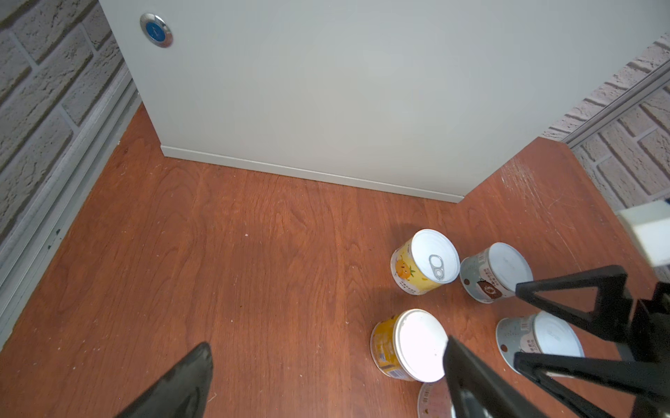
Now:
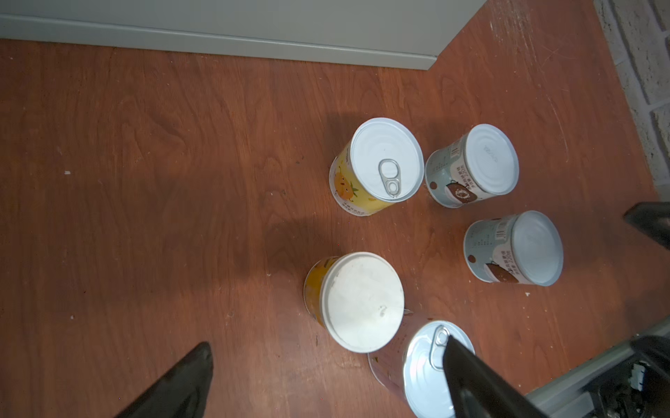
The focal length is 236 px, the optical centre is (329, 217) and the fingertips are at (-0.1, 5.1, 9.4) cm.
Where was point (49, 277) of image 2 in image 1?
[225, 293]
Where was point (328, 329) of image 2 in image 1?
[400, 359]
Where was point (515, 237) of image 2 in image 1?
[536, 328]
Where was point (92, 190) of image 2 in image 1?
[256, 246]
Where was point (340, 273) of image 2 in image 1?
[407, 319]
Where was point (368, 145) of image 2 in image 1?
[421, 244]
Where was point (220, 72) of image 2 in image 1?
[329, 192]
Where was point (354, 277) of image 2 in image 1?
[417, 323]
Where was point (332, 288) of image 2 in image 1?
[402, 327]
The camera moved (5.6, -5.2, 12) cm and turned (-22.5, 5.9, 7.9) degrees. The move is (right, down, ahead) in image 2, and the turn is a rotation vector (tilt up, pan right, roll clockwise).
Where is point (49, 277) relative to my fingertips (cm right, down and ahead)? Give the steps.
Match in image 1: (225, 293)
Lens distortion: small
Without the rotation = (225, 293) rotated by (22.5, -5.9, -7.9) degrees = (207, 214)
Disparity in x = 207 - 49 = 158 px
Pixels from centre = 207 - 329 = -122 px
Depth = (focal length · move right - pixels from centre · move ahead) / disparity = (236 · 5.6 - (-122) · 12) / 158 = (1321.6 - (-1464)) / 158 = 2785.6 / 158 = 17.6 cm
Right of the camera ≈ -20.9 cm
Down from the camera ≈ 4.1 cm
From the fingertips = (right, down, depth) - fingertips = (-20.9, 4.1, 17.6) - (-0.1, 5.1, 9.4) = (-20.8, -1.0, 8.2) cm
Between the fingers? no
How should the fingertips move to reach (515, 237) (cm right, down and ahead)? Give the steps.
Match in image 1: (536, 328)
Lens distortion: small, but non-square pixels can throw off triangulation
Estimated depth ≈ 24.3 cm
Right of the camera ≈ 19.2 cm
Down from the camera ≈ 1.8 cm
From the fingertips = (right, down, depth) - fingertips = (19.2, 1.8, 24.3) - (-0.1, 5.1, 9.4) = (19.3, -3.3, 14.9) cm
Between the fingers? no
